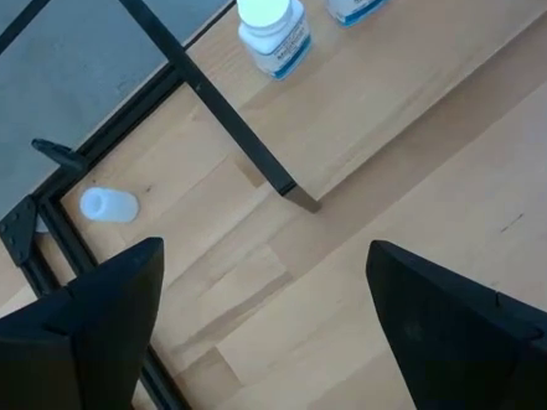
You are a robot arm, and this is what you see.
**Question:** Which lateral direction in the image, right or left, should the small whitish medicine bottle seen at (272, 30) be shifted to align with the gripper?
**Answer:** left

**Question:** Moving the gripper 38 cm ahead, are its fingertips carried past the small whitish medicine bottle? Return a boolean.
**Answer:** true

